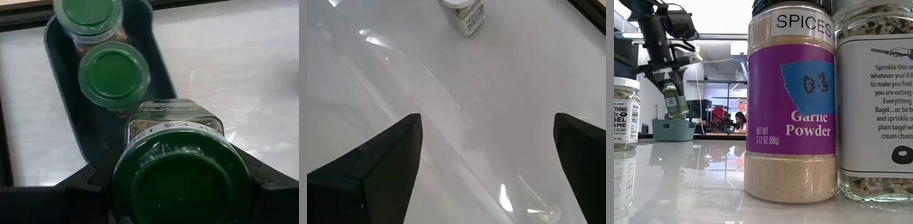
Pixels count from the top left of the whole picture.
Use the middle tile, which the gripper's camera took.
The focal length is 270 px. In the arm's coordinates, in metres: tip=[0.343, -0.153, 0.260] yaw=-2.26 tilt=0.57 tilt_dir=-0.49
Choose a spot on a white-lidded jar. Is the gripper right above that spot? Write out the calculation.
White-lidded jar: at (461, 2)
Spot straight below the gripper: (498, 130)
Gap right in the image ~ -0.037 m
Gap up in the image ~ 0.136 m
Image right, in the arm's axes = (cos(yaw), sin(yaw)) = (cos(-2.26), sin(-2.26)) = (-0.636, -0.772)
Image up, in the arm's axes = (-sin(yaw), cos(yaw)) = (0.772, -0.636)
Move = gap right * image right + gap up * image up = -0.037 * (-0.636, -0.772) + 0.136 * (0.772, -0.636) = (0.129, -0.058) m
New position = tip + move = (0.343, -0.153) + (0.129, -0.058) = (0.472, -0.211) m
Distance to move = sqrt(0.129**2 + (-0.058)**2) = 0.141 m
Lined up (within 0.02 m)? 0.141 >= 0.02, so no
